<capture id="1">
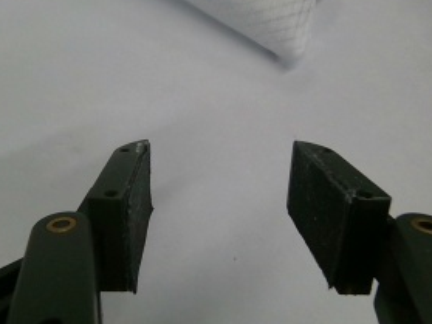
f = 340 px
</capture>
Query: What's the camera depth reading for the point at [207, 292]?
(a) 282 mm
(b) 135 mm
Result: b
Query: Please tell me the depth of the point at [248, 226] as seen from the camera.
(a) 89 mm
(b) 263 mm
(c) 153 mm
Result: c
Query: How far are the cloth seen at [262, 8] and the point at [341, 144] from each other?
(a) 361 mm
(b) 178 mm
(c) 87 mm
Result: c
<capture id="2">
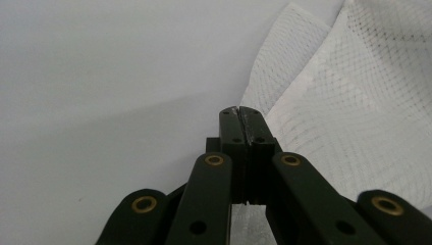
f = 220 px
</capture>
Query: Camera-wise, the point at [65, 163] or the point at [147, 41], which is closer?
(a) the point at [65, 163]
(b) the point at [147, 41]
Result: a
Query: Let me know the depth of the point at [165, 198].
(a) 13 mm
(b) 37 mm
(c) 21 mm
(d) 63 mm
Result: d
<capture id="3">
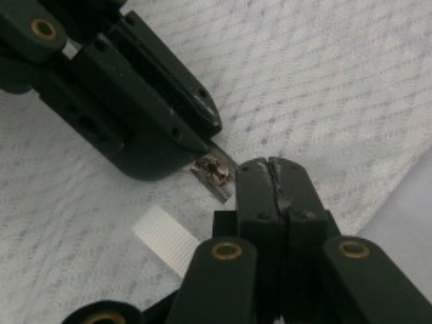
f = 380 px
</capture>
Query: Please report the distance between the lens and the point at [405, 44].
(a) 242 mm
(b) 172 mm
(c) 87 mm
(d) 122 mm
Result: d
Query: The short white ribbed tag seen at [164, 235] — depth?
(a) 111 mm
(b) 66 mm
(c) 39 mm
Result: a
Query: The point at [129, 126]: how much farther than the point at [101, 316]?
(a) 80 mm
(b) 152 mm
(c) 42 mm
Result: c
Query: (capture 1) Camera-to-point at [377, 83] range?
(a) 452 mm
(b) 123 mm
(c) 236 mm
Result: c
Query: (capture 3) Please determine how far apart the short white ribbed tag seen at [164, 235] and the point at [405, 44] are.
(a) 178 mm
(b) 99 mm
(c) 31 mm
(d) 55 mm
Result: b
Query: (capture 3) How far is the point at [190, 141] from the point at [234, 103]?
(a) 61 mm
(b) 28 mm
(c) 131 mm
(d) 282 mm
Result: b
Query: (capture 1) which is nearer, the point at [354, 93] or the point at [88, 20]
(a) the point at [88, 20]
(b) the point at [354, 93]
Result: a
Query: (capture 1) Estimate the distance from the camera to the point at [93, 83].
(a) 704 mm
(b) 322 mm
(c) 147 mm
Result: c
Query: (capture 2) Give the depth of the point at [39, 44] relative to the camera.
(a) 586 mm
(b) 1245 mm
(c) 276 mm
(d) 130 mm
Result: d
